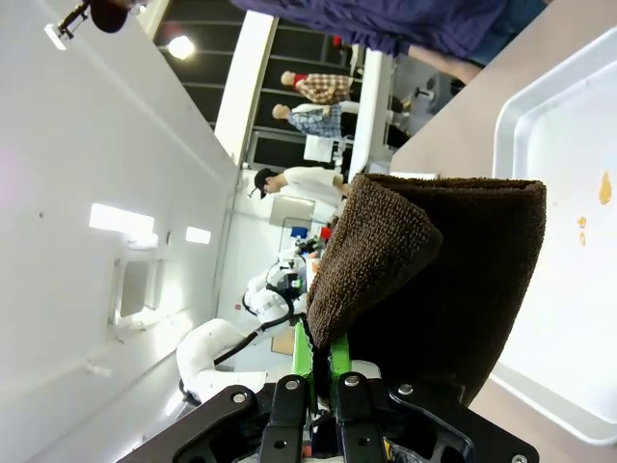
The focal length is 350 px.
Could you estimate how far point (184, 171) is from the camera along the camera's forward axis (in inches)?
149.47

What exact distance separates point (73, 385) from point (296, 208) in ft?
15.28

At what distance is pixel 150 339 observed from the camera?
3.38 metres

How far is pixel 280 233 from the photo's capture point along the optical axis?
243.01 inches

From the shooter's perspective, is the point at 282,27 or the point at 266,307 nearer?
the point at 266,307

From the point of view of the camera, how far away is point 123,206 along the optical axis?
264.1cm

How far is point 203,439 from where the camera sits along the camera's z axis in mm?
77

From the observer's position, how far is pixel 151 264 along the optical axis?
129.44 inches

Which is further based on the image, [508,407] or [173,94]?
[173,94]

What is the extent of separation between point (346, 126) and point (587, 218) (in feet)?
12.56

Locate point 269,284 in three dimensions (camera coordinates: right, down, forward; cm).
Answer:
(-14.7, 15.4, 119.9)

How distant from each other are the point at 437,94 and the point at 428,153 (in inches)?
64.20

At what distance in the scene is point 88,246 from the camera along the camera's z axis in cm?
218.7

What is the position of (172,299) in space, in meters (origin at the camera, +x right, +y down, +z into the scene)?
(-1.663, 0.715, 3.911)

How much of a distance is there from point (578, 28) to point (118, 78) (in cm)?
275.1

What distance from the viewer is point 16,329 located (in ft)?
4.78

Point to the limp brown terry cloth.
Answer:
(434,271)

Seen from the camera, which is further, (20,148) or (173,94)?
(173,94)
